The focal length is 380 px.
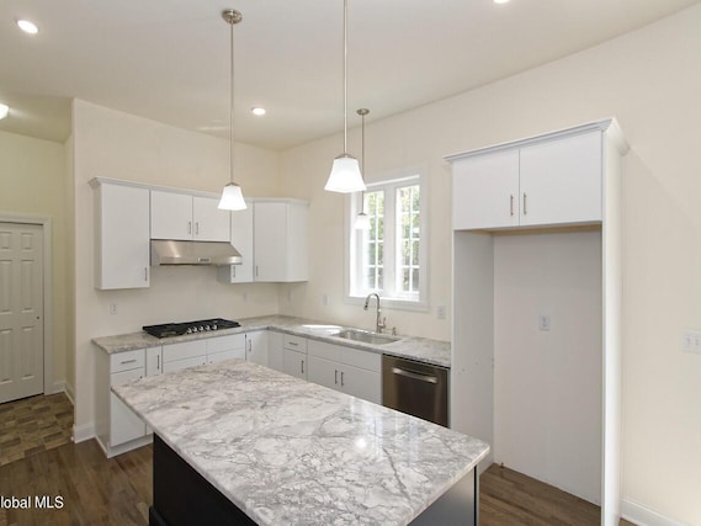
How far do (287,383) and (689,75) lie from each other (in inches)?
116

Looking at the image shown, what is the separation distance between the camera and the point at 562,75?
2.81m

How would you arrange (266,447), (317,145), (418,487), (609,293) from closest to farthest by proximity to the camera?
1. (418,487)
2. (266,447)
3. (609,293)
4. (317,145)

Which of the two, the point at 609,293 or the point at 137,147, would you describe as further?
the point at 137,147

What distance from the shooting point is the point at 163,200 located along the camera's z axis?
3.67 metres

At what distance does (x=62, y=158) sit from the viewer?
465 centimetres

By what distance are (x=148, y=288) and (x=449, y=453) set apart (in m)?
3.52

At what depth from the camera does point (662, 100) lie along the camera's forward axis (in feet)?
7.95

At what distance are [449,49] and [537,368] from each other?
2.41 metres

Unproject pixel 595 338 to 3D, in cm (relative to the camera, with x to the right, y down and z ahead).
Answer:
(167, 51, 269)

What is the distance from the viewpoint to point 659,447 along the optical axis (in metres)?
2.41

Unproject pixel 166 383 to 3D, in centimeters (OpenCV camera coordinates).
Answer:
(-104, 68, 211)

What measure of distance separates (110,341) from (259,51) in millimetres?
2787

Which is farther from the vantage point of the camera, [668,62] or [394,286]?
[394,286]

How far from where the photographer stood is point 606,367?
2201 mm

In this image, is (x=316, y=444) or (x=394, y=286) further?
(x=394, y=286)

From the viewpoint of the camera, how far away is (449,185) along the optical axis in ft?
11.1

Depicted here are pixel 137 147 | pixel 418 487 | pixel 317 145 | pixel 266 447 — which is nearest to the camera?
pixel 418 487

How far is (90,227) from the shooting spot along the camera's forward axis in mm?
3498

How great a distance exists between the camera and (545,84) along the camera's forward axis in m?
2.89

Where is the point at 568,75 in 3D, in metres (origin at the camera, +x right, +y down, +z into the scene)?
(1.55, -1.33, 2.78)

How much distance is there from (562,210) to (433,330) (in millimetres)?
1609

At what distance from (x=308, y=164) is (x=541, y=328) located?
10.4ft
